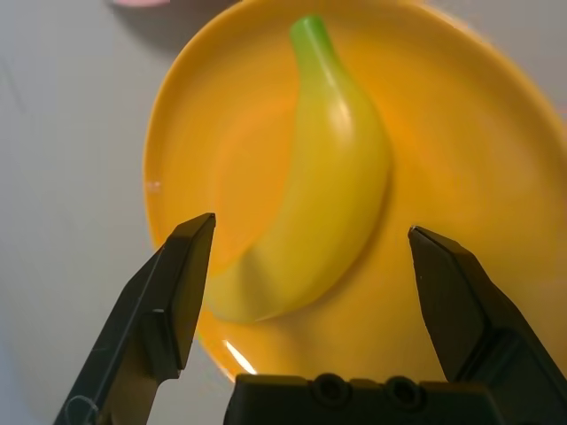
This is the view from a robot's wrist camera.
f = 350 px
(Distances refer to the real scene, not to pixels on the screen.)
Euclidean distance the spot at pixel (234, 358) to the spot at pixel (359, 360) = 7.8 cm
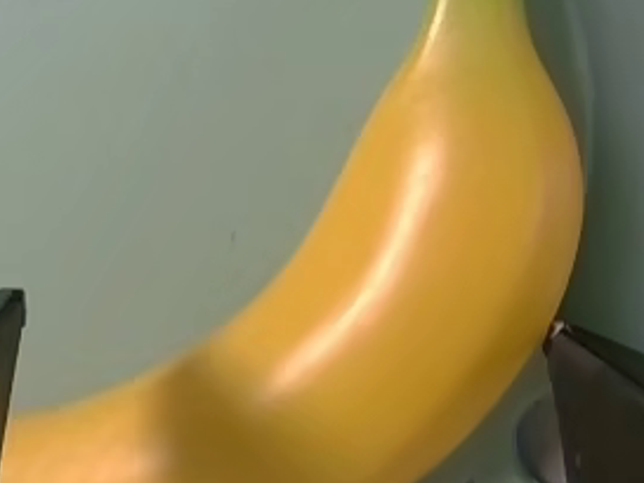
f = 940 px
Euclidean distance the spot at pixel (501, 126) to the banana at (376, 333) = 3.4 cm
